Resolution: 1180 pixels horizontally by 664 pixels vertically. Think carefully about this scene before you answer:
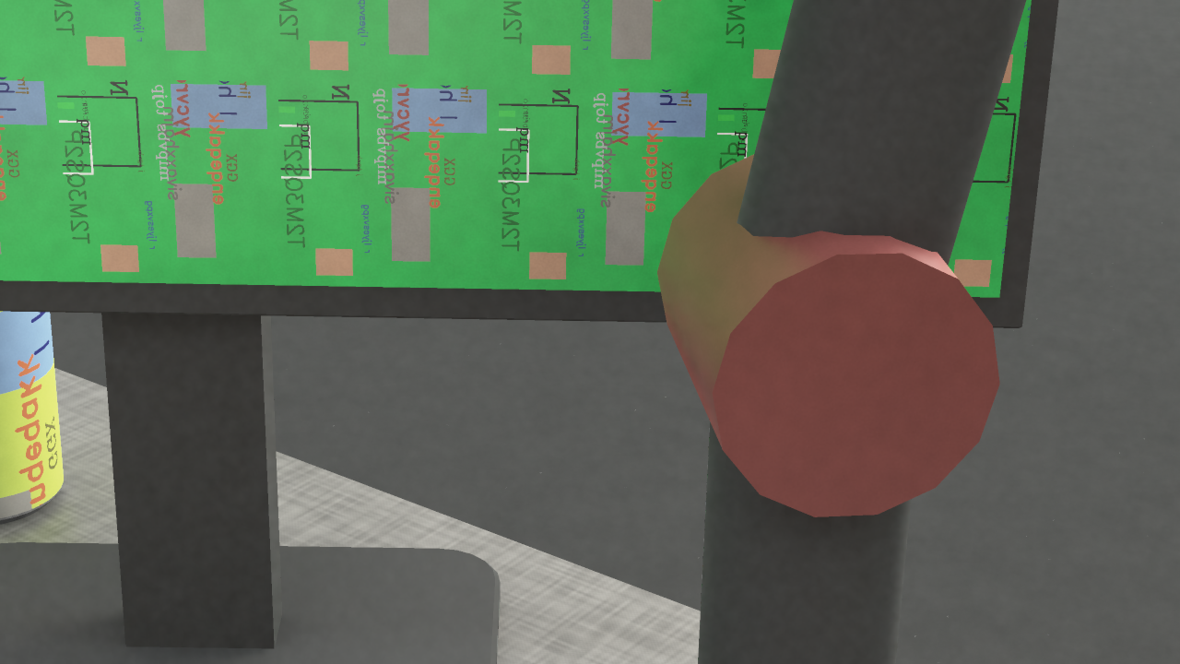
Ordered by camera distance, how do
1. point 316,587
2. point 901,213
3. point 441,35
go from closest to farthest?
point 901,213, point 441,35, point 316,587

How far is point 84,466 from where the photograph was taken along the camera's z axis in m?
0.959

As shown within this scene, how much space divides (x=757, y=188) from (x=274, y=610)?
30.2 centimetres

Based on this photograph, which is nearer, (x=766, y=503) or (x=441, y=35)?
(x=766, y=503)

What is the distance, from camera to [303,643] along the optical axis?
2.657 feet

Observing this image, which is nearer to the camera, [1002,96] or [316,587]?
[1002,96]

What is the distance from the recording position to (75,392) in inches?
40.49

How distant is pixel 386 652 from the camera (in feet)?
2.642

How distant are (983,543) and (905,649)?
0.759ft

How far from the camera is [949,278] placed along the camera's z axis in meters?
0.570

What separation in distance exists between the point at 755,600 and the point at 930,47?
0.170m

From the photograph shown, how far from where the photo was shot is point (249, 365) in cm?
76.0

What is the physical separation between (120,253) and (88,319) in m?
1.992

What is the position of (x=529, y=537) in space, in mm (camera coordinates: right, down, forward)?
(-61, 207, 2192)

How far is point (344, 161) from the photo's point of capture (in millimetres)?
720

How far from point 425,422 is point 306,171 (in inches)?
67.56

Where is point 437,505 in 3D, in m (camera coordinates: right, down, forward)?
(-0.158, 0.180, 2.249)

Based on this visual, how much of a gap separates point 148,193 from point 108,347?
2.55 inches

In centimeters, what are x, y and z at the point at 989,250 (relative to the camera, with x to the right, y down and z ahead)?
(13.5, -2.8, 73.5)

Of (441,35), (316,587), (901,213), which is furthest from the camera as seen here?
(316,587)

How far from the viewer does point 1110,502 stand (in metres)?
2.291

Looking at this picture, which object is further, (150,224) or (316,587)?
(316,587)

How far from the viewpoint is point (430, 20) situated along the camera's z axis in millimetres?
701
